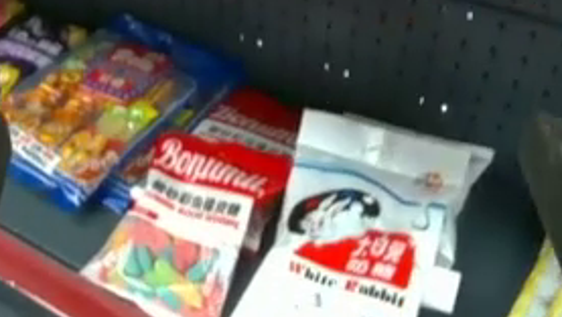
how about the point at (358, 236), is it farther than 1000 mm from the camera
No.

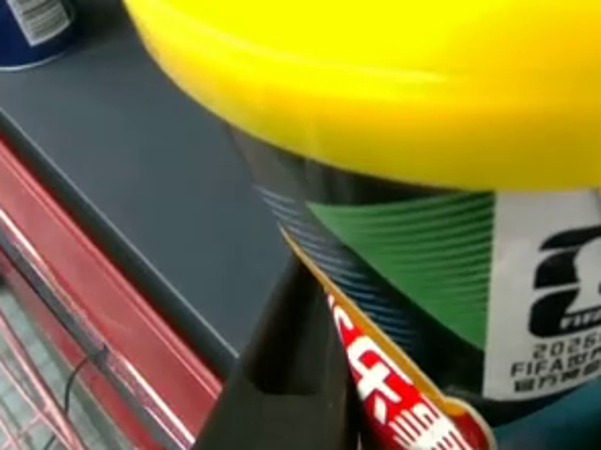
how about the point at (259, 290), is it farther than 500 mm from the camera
No.

